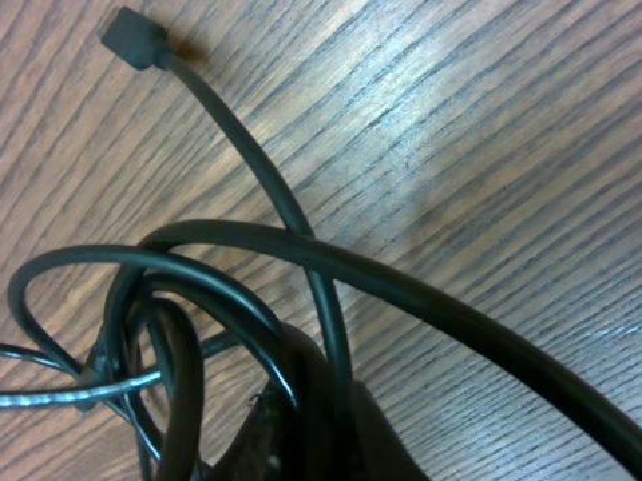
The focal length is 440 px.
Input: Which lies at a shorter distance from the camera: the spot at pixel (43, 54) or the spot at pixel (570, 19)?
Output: The spot at pixel (570, 19).
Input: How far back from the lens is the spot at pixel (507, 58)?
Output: Approximately 0.118 metres.
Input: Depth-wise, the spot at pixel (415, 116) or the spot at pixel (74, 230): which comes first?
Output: The spot at pixel (415, 116).
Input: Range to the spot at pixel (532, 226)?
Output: Approximately 0.125 metres.
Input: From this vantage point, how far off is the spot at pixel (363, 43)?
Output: Approximately 0.128 metres.
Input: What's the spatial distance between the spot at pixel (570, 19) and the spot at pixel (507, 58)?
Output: Approximately 0.017 metres.
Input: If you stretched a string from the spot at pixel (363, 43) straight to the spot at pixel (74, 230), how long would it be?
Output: Approximately 0.132 metres.
